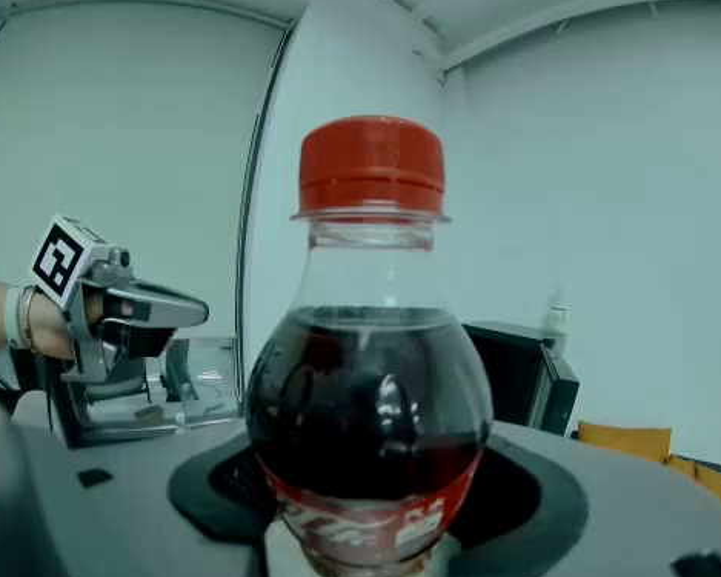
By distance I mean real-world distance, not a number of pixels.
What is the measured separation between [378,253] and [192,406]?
1094 mm

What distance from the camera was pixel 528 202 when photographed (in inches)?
37.59

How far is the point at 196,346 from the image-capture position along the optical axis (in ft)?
2.768

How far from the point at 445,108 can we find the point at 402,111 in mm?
469

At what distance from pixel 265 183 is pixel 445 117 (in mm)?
1307

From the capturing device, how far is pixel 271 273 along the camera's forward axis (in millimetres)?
814

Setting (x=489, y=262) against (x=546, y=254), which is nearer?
(x=546, y=254)

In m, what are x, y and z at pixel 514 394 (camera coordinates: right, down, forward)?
(0.590, 0.402, 0.728)

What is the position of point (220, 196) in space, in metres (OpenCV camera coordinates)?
(-0.593, -0.397, 0.889)

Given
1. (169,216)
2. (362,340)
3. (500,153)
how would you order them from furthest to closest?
(500,153) → (169,216) → (362,340)

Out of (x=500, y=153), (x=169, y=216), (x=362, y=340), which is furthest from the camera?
(x=500, y=153)

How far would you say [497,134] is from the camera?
3.502 ft

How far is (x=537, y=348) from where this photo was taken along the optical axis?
0.633m

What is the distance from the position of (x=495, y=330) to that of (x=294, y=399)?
0.905m

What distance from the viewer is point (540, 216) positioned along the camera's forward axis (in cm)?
90.8

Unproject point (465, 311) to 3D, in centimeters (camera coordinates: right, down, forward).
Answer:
(57.1, 12.1, 118.9)

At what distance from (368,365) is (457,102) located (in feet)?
6.087

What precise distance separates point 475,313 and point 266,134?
1.283 meters

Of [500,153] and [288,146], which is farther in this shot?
[500,153]

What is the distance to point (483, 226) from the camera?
1.151 metres

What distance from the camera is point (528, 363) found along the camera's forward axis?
69.8 cm

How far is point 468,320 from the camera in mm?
1196

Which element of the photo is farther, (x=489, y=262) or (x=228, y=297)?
(x=489, y=262)
